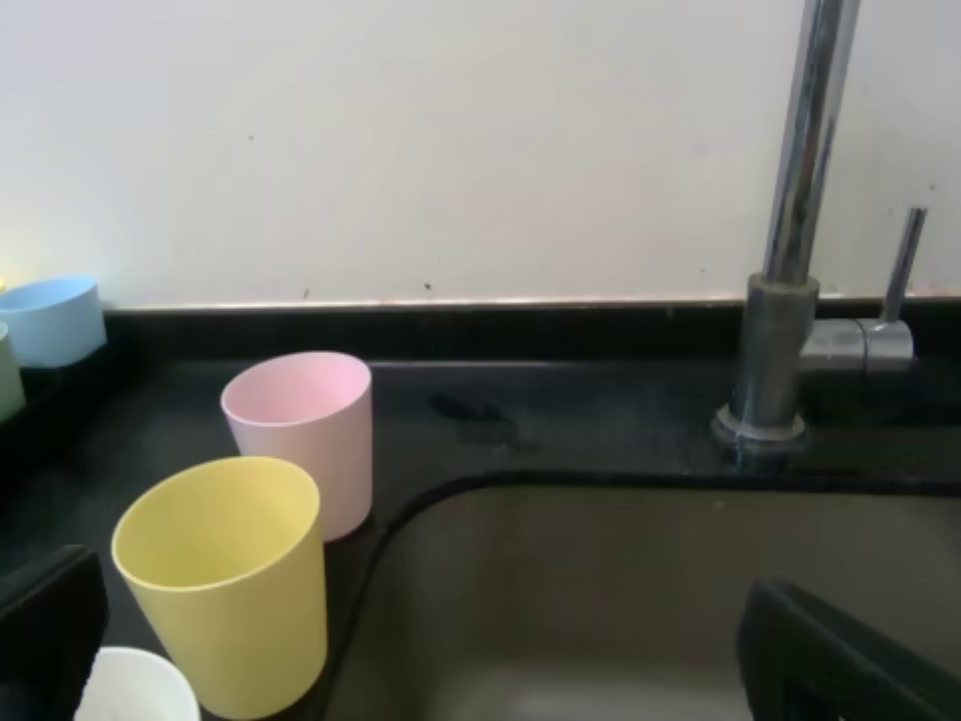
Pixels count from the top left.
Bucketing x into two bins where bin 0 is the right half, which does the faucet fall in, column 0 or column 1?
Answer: Column 0
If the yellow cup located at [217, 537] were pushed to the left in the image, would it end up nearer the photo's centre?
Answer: No
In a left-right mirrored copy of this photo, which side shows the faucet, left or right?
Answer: Left
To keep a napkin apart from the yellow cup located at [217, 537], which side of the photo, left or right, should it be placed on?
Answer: Right
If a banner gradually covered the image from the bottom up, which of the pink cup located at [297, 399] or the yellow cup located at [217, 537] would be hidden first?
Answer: The yellow cup
